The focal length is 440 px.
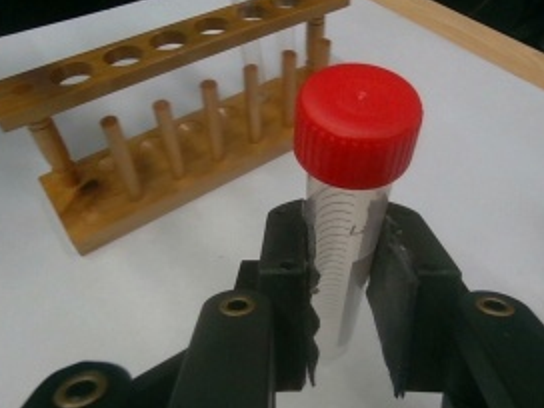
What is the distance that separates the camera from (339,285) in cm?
9.0

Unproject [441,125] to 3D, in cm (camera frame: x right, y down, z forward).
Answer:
(13.7, -6.4, 34.4)

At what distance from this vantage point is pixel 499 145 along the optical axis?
0.33 meters

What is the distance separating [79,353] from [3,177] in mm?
160

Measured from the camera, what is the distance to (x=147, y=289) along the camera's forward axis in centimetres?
25.3

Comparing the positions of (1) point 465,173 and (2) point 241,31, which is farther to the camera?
(1) point 465,173

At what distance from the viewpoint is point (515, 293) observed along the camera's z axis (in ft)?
0.79

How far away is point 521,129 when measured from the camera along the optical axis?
0.34m

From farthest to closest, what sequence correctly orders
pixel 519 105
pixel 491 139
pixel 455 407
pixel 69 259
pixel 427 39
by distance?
1. pixel 427 39
2. pixel 519 105
3. pixel 491 139
4. pixel 69 259
5. pixel 455 407

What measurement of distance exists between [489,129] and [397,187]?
107 millimetres

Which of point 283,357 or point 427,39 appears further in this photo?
point 427,39

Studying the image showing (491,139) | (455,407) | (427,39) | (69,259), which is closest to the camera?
(455,407)

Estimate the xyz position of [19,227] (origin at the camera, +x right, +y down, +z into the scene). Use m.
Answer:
(-0.162, 0.015, 0.287)

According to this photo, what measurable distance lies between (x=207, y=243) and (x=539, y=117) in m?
0.29

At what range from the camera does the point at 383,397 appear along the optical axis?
8.15 inches

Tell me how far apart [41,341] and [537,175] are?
0.34 metres

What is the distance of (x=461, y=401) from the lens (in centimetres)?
7.1

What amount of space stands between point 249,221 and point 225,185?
1.47 inches

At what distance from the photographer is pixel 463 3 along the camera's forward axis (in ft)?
4.51

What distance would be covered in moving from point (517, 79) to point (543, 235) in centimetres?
18.4

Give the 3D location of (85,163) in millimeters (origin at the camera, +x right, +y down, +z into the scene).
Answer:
(-126, -28, 302)

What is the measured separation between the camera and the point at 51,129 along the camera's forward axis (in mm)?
253

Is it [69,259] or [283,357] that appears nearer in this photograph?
[283,357]
